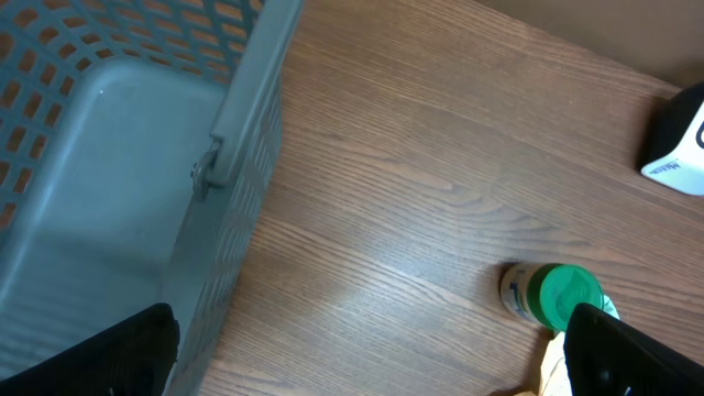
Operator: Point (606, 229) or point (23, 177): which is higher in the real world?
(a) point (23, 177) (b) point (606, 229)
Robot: (a)
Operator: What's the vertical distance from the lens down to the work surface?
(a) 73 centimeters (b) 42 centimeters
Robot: (b)
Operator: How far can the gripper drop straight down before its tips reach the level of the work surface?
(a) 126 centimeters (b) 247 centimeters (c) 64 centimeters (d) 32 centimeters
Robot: (d)
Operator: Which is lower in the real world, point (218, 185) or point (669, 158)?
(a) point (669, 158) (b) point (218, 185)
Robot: (a)
